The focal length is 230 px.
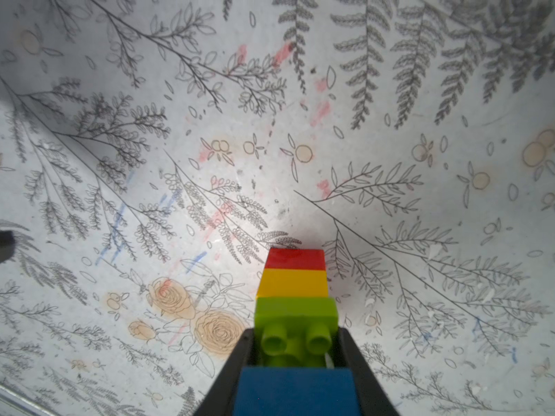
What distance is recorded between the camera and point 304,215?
0.415 ft

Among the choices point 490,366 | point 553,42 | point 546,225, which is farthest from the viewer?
point 490,366

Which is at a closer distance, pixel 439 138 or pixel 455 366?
pixel 439 138

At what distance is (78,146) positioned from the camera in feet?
0.430

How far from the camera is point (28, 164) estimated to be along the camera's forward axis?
0.139 m

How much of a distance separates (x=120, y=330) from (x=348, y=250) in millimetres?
168

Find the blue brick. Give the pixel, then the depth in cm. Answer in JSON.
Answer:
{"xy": [295, 390], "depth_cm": 6.4}

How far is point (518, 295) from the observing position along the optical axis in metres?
0.125

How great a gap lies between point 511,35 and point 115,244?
22.1 cm

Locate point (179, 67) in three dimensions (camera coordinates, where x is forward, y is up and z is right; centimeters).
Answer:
(11.1, 6.0, -4.4)

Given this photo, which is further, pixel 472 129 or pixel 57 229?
pixel 57 229

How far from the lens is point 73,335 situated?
18.3cm

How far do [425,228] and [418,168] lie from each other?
0.032 metres

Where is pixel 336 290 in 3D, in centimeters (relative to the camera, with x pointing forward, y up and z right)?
(14.0, -4.7, 3.6)

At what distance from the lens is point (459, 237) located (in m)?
0.119

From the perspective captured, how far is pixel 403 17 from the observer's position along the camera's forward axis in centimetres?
9.1

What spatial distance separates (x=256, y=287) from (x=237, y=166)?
0.071 m

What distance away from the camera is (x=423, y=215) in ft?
0.386
